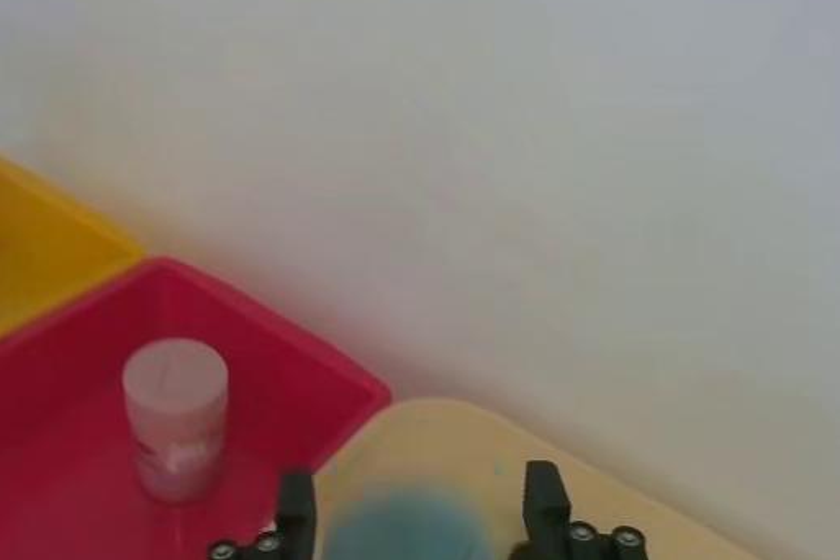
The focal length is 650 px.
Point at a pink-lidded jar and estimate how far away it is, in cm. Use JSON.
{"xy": [177, 377], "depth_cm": 32.5}
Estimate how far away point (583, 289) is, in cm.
32.0
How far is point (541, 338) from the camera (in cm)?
34.6
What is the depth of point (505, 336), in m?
0.360
